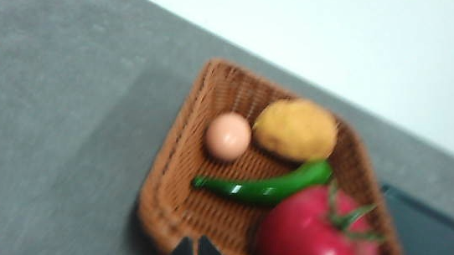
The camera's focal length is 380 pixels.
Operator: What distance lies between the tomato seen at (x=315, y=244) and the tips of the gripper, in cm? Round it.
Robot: 14
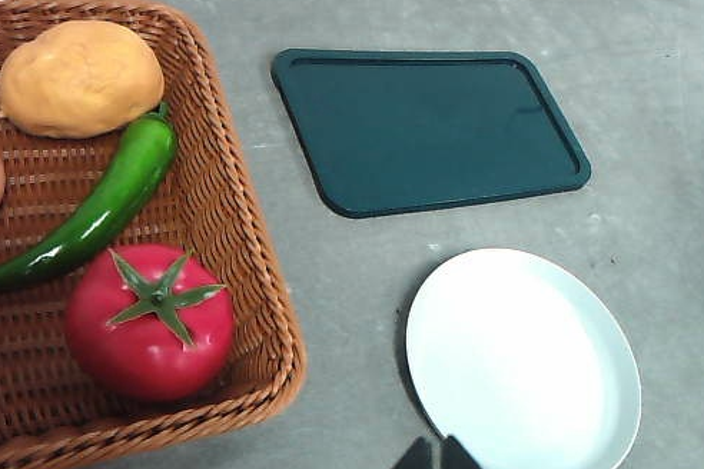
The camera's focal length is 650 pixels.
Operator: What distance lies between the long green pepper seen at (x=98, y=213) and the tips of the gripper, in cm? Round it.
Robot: 33
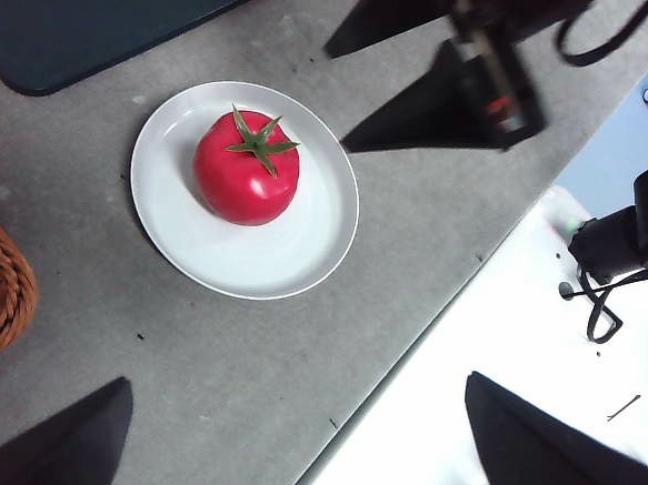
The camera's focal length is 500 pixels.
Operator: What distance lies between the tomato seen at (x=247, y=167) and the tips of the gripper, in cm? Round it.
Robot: 26
